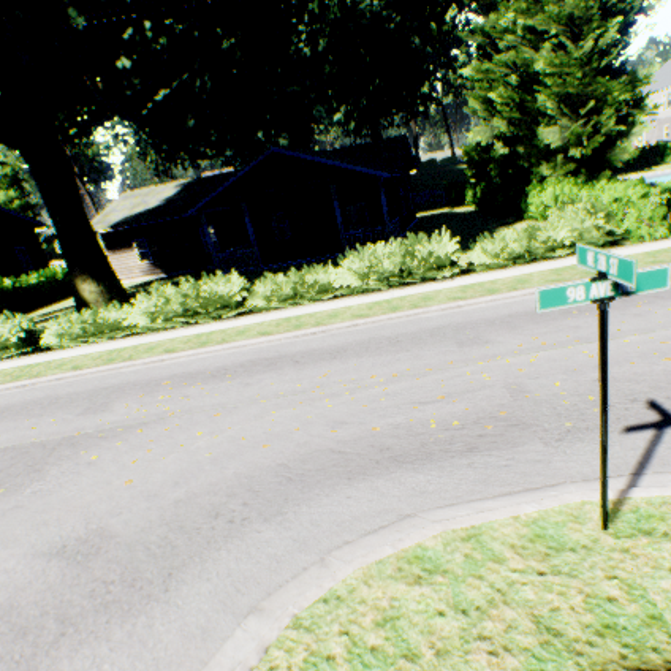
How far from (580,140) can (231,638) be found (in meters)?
27.0

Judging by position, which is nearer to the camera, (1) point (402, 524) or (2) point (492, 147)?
(1) point (402, 524)

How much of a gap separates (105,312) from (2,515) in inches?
446

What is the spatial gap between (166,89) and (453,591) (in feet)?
61.4

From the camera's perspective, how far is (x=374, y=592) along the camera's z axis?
4.12 metres

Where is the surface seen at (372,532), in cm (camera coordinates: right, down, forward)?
(40, 206, 503)

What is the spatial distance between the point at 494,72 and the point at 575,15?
1370 cm

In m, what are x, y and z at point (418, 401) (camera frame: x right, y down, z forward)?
(1.36, 1.08, 7.98)

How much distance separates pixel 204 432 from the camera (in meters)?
8.61

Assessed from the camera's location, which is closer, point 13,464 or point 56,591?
point 56,591

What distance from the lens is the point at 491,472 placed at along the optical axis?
5.63 m

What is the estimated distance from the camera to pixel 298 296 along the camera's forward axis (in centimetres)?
1696

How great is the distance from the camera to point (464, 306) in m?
13.2

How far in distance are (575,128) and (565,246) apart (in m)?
10.8

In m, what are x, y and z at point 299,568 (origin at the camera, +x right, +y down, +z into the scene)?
(-0.34, 2.29, 4.76)

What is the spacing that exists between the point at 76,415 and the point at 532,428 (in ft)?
30.3

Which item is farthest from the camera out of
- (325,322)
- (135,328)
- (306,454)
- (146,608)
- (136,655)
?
(135,328)

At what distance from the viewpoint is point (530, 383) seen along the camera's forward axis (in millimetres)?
7707

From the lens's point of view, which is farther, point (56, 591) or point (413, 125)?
point (413, 125)

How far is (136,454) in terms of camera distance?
8332mm

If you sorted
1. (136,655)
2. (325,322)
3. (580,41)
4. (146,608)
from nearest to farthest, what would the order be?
(136,655), (146,608), (325,322), (580,41)

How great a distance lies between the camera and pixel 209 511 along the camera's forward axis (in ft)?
20.2

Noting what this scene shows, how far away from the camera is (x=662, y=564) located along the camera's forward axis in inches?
144
